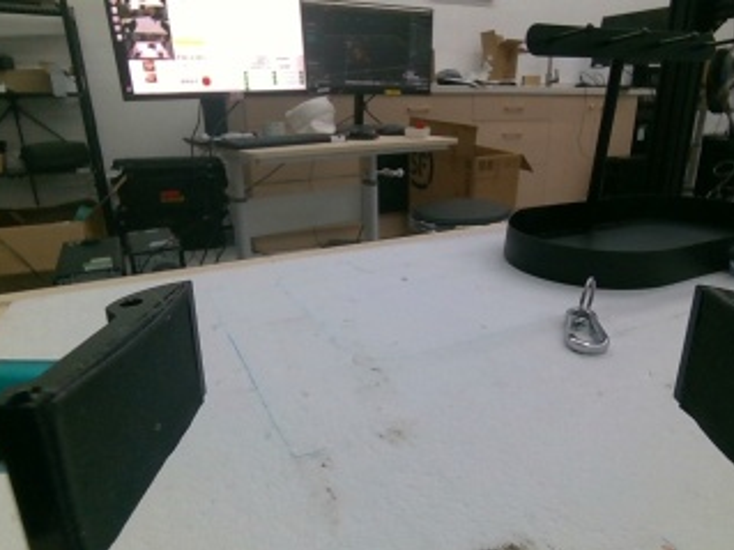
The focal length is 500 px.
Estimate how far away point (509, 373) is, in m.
0.263
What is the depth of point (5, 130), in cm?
262.7
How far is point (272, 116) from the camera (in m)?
1.966
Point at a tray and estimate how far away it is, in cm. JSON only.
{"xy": [624, 235], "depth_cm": 51.2}
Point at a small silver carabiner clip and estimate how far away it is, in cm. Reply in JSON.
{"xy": [587, 339], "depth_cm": 29.5}
